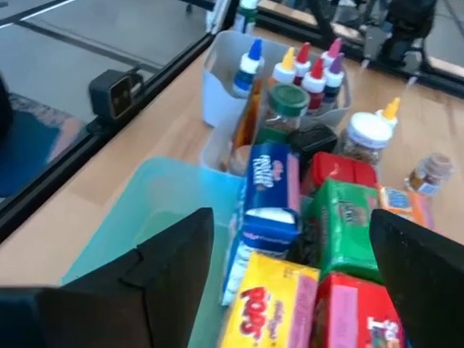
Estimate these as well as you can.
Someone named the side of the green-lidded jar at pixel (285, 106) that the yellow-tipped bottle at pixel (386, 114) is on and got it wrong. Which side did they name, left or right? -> left
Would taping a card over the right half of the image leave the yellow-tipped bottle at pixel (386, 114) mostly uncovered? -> no
